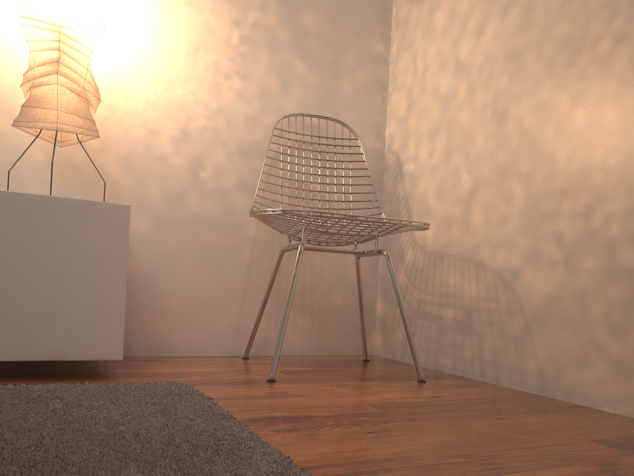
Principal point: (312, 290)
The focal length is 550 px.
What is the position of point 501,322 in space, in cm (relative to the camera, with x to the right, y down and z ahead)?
(56, 9, 162)

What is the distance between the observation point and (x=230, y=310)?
6.43 ft

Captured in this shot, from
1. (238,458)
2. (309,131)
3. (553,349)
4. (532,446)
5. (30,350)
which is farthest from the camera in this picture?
(309,131)

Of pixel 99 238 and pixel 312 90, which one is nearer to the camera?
pixel 99 238

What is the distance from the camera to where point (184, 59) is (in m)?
1.87

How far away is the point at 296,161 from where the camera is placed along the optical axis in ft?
6.43

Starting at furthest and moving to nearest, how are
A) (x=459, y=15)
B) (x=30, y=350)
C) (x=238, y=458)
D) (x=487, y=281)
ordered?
(x=459, y=15) → (x=487, y=281) → (x=30, y=350) → (x=238, y=458)

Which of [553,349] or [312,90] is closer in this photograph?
[553,349]

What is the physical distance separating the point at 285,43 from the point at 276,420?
1.52 meters

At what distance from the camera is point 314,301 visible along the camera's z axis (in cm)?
210

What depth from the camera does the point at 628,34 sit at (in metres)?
1.30

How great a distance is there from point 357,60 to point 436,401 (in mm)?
1458

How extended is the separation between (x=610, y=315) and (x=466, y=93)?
2.92ft

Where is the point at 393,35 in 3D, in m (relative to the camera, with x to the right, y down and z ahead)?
(0.33, -1.03, 2.22)

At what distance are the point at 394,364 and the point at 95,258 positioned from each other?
109 centimetres

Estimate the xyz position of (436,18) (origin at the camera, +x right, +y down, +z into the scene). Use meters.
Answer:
(0.45, -0.98, 1.96)

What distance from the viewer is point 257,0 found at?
6.48 feet

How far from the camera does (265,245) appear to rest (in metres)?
2.01

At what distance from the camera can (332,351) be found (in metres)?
2.15

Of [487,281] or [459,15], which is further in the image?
[459,15]

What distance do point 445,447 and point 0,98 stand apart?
160 cm

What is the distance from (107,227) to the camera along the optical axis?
1345mm

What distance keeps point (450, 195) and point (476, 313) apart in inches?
16.6
